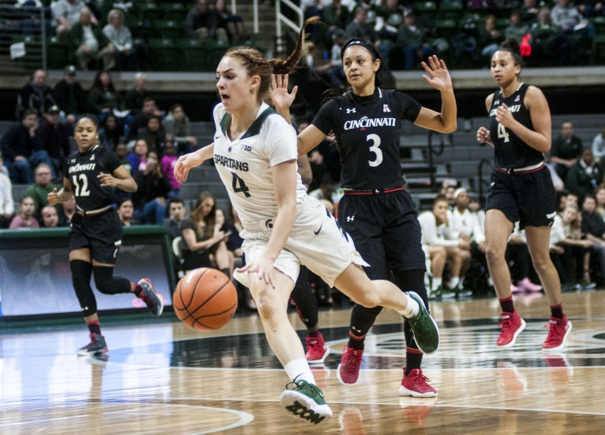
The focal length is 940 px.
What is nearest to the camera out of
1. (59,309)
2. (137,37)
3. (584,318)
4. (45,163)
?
(584,318)

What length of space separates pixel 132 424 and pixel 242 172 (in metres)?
1.30

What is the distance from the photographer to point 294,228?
443cm

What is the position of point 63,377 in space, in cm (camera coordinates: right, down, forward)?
(-166, 111, 649)

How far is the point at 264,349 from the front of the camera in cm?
770

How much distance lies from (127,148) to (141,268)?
3543 mm

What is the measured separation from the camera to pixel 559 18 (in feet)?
67.4

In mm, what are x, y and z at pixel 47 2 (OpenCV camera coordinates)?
(-4935, -4150, 18094)

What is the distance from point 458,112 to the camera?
21.5 m

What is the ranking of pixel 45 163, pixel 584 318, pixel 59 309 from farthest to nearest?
1. pixel 45 163
2. pixel 59 309
3. pixel 584 318

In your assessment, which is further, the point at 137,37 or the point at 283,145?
the point at 137,37

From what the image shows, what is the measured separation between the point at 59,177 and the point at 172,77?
4.99 m

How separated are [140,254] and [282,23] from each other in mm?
9338

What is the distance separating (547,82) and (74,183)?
14465 mm

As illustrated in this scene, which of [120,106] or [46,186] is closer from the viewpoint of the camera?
[46,186]

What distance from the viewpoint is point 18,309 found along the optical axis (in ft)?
36.4

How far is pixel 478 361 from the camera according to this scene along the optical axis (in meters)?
6.32

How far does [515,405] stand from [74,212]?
5020 mm

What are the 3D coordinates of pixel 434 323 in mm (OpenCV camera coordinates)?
(725, 585, 5152)

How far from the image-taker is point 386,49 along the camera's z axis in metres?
19.0

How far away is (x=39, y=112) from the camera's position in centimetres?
1545

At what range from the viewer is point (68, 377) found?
21.2 feet

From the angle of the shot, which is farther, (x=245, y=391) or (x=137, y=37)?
(x=137, y=37)
